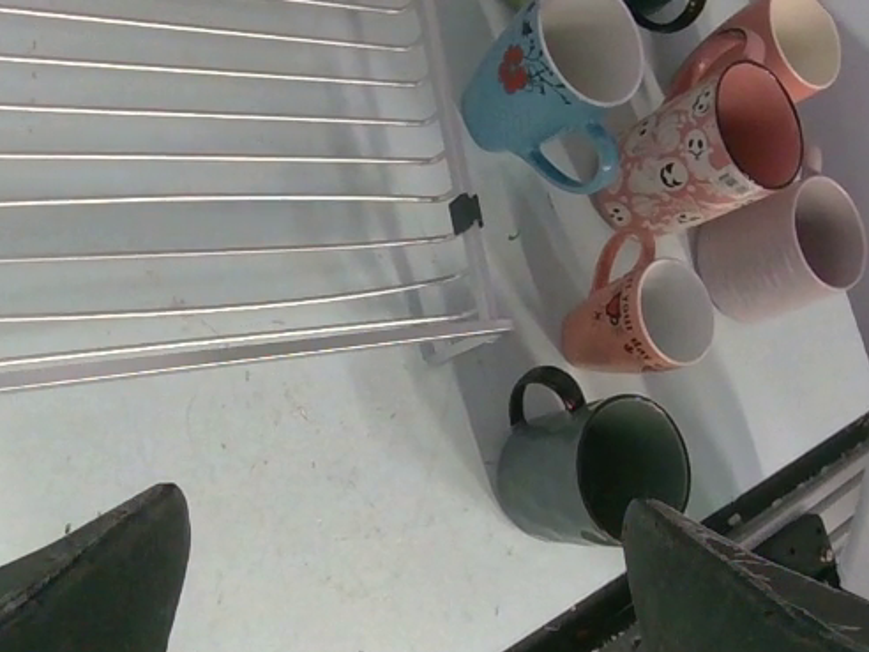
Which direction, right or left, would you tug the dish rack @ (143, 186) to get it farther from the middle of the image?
left

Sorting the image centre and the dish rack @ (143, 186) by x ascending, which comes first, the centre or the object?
the object

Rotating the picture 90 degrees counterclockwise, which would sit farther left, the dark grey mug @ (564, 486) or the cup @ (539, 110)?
the cup

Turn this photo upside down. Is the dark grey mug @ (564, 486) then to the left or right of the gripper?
left

